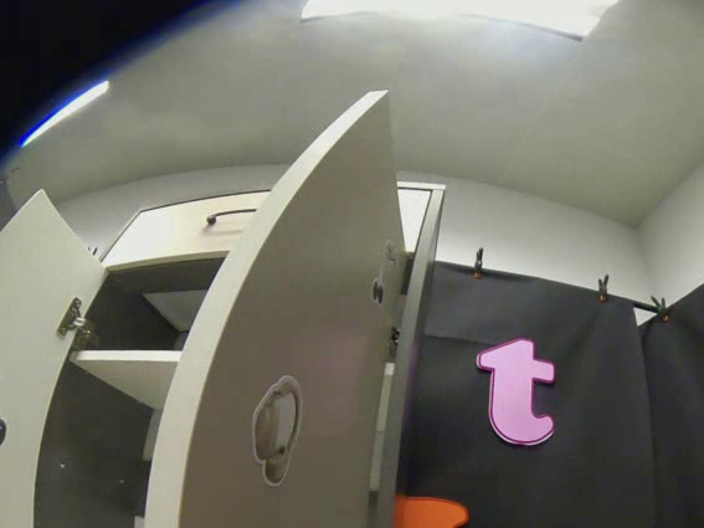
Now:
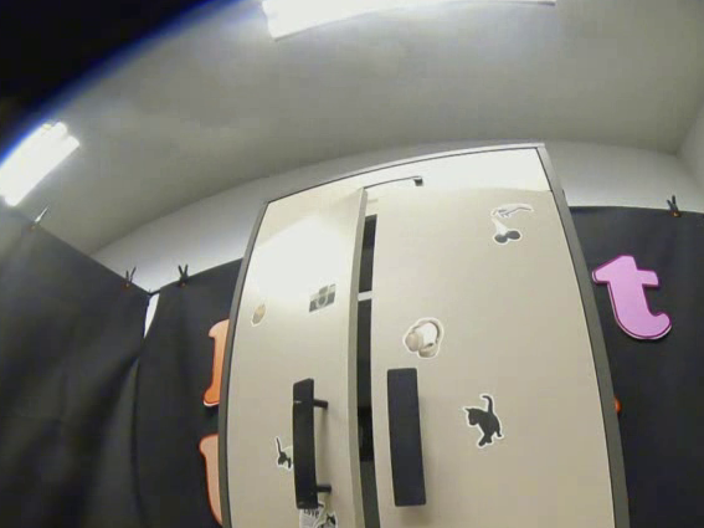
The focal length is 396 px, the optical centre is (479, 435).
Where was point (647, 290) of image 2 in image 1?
[537, 385]
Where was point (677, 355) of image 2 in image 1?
[550, 468]
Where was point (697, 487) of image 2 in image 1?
out of view
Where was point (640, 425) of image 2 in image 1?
out of view
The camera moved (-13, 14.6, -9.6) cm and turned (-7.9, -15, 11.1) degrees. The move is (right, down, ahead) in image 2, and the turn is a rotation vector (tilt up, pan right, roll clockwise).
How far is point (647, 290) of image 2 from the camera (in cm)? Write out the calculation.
Same point in image 1: (537, 385)
Lens distortion: too large to triangulate
Estimated depth ≈ 97.6 cm
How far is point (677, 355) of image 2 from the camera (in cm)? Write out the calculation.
Same point in image 1: (550, 468)
Lens distortion: too large to triangulate
Estimated depth ≈ 93.2 cm
